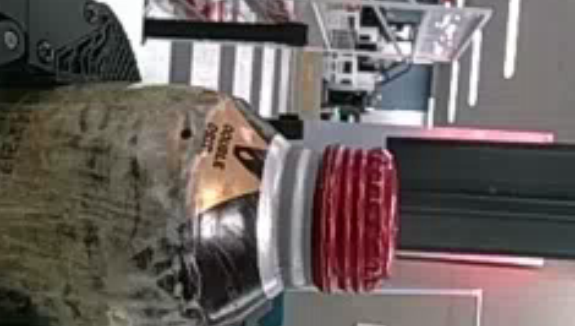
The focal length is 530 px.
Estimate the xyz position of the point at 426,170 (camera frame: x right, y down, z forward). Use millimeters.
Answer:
(407, 22, 1515)

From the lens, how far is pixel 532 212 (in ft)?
4.623

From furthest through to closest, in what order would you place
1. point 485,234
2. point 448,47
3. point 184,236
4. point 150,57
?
point 150,57 → point 448,47 → point 485,234 → point 184,236

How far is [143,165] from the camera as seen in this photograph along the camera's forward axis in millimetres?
128

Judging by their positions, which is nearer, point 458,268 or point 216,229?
point 216,229

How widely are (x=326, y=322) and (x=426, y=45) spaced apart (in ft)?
4.108

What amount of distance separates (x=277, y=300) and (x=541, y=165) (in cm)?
119.6

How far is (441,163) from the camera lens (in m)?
1.529

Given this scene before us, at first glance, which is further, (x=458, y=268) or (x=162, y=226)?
(x=458, y=268)

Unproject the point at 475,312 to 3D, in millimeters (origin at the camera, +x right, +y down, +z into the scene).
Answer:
(775, 614, 2080)

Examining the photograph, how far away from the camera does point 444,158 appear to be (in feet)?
5.046

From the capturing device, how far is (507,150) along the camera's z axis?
153.4 centimetres

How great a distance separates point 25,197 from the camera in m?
0.136

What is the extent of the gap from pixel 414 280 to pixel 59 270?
7.357ft

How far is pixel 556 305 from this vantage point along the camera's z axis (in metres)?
2.119

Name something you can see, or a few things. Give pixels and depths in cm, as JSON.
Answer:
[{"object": "red-capped bottle", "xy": [77, 202], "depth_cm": 13.1}]

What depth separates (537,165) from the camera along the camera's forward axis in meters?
1.482

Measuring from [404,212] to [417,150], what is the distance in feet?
0.664
